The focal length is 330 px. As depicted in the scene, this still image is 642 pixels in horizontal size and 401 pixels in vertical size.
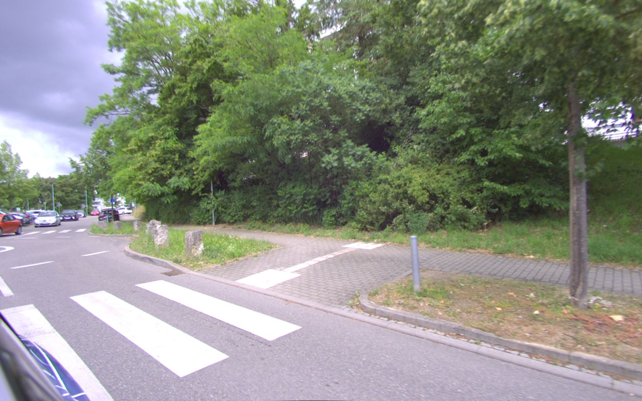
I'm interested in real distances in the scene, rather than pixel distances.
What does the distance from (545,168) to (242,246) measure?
27.7ft

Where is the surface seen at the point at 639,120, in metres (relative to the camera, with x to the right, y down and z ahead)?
(6.56, -1.55, 6.76)

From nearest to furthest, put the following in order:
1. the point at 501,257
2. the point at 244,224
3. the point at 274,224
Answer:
the point at 501,257
the point at 274,224
the point at 244,224

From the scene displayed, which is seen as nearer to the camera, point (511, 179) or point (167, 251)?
point (167, 251)

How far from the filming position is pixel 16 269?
807cm

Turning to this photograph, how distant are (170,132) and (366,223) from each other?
14570mm

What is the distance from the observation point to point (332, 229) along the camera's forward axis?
421 inches

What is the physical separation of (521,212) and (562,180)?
1.52 metres

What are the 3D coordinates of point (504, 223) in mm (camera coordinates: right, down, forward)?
(5079, 621, 9007)

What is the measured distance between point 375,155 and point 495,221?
3.85m

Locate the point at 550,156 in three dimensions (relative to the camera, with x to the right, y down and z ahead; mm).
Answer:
(6168, -1089, 8760)

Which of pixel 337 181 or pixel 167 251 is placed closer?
pixel 167 251

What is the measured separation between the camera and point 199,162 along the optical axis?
1635 centimetres

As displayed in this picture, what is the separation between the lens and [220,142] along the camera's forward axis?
12953 mm

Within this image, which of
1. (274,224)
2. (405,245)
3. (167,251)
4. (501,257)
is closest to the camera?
(501,257)

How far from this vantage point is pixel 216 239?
993 centimetres

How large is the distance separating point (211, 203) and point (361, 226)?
9972 millimetres

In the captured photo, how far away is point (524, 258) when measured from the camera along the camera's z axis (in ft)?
19.9

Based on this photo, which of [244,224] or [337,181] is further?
[244,224]

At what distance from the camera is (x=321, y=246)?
8.65 m

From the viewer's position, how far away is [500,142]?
8.05 meters

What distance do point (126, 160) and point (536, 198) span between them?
82.9ft

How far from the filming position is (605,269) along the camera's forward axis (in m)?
5.14
